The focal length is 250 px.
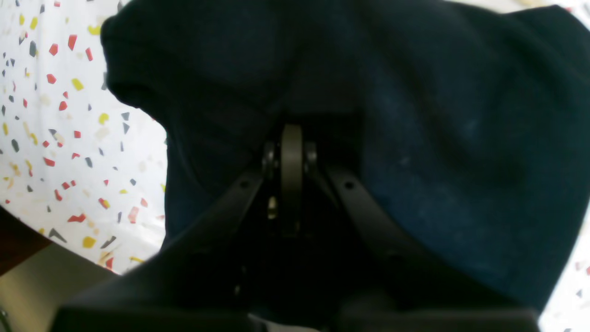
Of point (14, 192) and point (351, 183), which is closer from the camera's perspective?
point (351, 183)

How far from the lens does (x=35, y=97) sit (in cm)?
22.5

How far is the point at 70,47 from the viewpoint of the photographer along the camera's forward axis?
199 mm

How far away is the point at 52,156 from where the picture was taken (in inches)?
9.44

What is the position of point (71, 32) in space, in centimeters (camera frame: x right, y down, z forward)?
(-17.5, -10.5, 19.5)

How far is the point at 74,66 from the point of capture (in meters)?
0.203

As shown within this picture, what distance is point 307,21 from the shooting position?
126 millimetres

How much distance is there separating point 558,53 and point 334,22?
97 mm

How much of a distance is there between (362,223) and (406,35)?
9.6cm

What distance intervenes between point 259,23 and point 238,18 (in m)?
0.012

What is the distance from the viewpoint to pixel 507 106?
0.117 metres

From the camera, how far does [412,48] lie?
11.7 centimetres

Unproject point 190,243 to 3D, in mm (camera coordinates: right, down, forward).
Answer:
(-25, 19, 61)

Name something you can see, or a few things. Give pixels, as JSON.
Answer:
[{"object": "dark t-shirt", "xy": [415, 139]}]

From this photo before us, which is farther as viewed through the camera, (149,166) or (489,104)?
(149,166)

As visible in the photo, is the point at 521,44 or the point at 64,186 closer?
the point at 521,44

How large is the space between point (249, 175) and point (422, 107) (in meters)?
0.091

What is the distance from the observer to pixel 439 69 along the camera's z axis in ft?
0.383
